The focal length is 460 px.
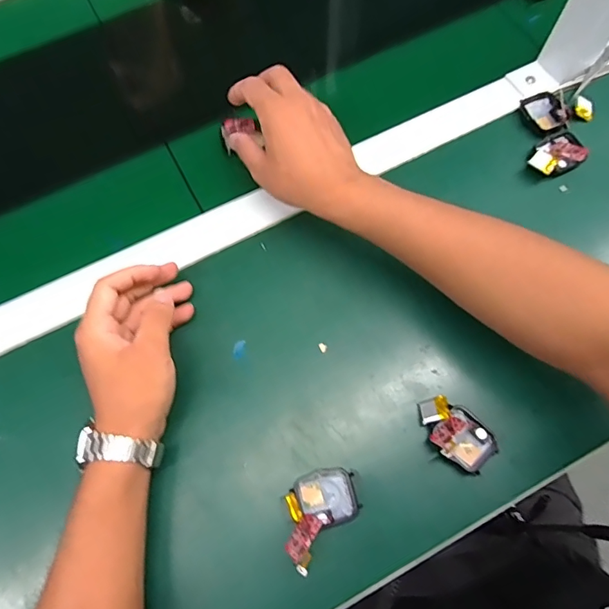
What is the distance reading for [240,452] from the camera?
1.172ft

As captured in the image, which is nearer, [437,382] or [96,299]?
[96,299]

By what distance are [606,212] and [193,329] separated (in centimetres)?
39.1

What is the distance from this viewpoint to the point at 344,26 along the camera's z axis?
0.793 meters

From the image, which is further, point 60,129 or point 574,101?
point 60,129

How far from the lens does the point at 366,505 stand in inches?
13.48

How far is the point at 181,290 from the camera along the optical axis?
1.272 ft

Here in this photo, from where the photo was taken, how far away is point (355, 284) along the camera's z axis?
0.403 m

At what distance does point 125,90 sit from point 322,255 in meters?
0.812

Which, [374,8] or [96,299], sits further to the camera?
[374,8]

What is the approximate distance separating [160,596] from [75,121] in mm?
1262

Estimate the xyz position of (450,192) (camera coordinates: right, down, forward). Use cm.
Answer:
(15.6, -12.0, 49.0)

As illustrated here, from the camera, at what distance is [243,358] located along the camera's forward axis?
0.381 meters

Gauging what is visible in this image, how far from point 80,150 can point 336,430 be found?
3.999ft

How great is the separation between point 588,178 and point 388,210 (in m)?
0.234

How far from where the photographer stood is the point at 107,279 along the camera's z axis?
0.332 m

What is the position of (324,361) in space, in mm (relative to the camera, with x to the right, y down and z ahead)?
(17, 48, 381)

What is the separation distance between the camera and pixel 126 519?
0.300 meters

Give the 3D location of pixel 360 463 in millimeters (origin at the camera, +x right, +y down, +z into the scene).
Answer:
(44, 124, 353)

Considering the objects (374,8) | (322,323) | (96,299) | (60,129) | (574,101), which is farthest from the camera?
(60,129)

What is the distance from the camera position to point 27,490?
14.07 inches

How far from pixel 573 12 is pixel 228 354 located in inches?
17.63

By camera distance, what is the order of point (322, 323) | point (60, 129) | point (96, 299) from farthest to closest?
point (60, 129), point (322, 323), point (96, 299)
